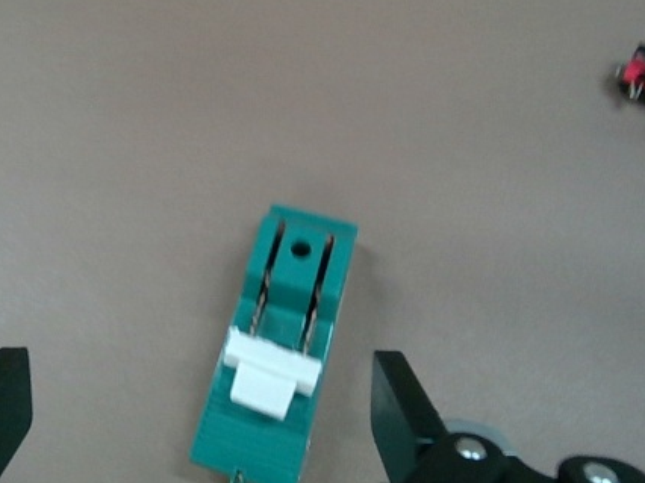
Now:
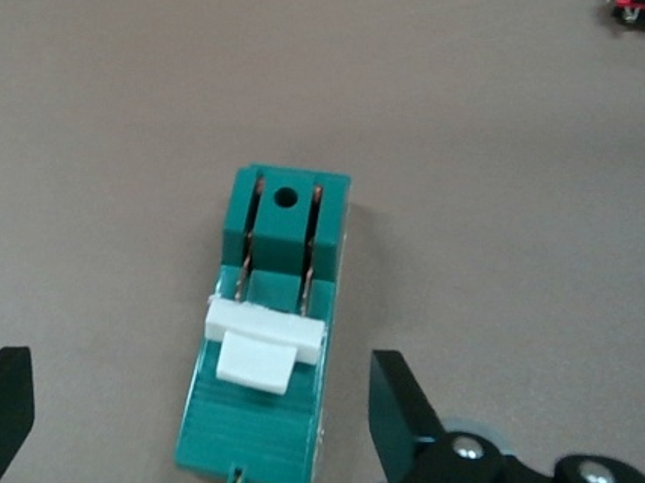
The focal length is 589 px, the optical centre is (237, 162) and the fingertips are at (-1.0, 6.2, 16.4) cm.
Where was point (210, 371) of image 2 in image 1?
[225, 390]
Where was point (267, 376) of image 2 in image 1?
[270, 403]
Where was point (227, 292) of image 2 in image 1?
[244, 325]
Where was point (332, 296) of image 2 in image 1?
[330, 334]
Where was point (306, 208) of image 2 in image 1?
[318, 258]
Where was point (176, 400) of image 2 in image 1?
[193, 401]
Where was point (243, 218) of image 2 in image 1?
[263, 261]
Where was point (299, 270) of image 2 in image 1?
[305, 310]
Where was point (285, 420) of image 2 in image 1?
[281, 436]
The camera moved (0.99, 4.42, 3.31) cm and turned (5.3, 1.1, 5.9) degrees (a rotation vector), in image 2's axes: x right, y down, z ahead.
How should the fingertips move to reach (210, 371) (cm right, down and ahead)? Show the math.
In image 1: (225, 390)
Lens distortion: small
Without the rotation = (225, 390) rotated by (-5.3, -1.1, -5.9) degrees = (240, 456)
Shift in y = 456 - 371 = 85 px
Pixels from centre = 456 - 162 = 294 px
Depth = (focal length * move down - pixels from centre * move ahead) / shift = (589 * 4.42 - 294 * 3.31) / 85 = (2603.38 - 973.14) / 85 = 1630.24 / 85 = 19.2 cm
Right of the camera = (x - centre x) * depth / focal length = (210 - 237) * 19.2 / 589 = -0.9 cm
Down from the camera = (y - centre y) * depth / focal length = (371 - 162) * 19.2 / 589 = 6.8 cm
From the fingertips = (right, down, depth) - fingertips = (-0.9, 6.8, 19.2) - (-1.0, 6.2, 16.4) = (0.1, 0.6, 2.8) cm
Would the fingertips close on that exact spot? no
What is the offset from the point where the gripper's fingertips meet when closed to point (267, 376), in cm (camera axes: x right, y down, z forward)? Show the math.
In image 1: (270, 403)
Lens distortion: small
Without the rotation = (270, 403) rotated by (-5.3, -1.1, -5.9) degrees = (288, 464)
Shift in y = 464 - 376 = 88 px
Pixels from centre = 464 - 162 = 302 px
Depth = (focal length * move down - pixels from centre * move ahead) / shift = (589 * 4.42 - 302 * 3.31) / 88 = (2603.38 - 999.62) / 88 = 1603.76 / 88 = 18.2 cm
Right of the camera = (x - centre x) * depth / focal length = (267 - 237) * 18.2 / 589 = 0.9 cm
Down from the camera = (y - centre y) * depth / focal length = (376 - 162) * 18.2 / 589 = 6.6 cm
From the fingertips = (right, down, depth) - fingertips = (0.9, 6.6, 18.2) - (-1.0, 6.2, 16.4) = (1.9, 0.4, 1.8) cm
Would the fingertips close on that exact spot? no
